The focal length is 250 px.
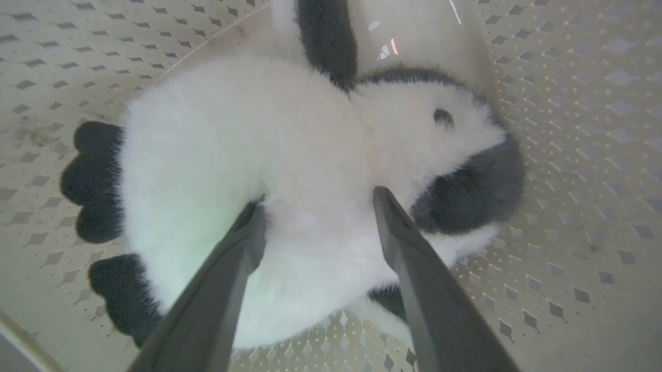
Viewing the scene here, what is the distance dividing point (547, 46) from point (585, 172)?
0.065 m

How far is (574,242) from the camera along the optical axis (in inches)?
4.83

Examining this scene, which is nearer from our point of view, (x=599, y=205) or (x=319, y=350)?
(x=599, y=205)

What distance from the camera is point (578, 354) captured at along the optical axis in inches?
3.98

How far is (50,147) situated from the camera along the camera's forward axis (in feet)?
0.452

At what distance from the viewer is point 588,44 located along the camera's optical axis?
0.099m

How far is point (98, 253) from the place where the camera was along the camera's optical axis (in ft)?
0.495

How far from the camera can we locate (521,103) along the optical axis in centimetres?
15.0

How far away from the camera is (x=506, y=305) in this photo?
135 mm

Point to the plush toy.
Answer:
(310, 154)

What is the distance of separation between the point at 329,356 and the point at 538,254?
0.449 feet

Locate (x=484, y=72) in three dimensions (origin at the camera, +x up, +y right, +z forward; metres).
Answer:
(0.070, 0.102, 0.162)

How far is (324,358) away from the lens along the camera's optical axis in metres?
0.157

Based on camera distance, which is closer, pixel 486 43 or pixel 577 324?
pixel 577 324

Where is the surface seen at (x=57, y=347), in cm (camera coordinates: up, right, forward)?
(-9.0, -14.5, 12.5)

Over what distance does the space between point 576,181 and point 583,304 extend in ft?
0.196

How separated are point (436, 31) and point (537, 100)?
0.075m
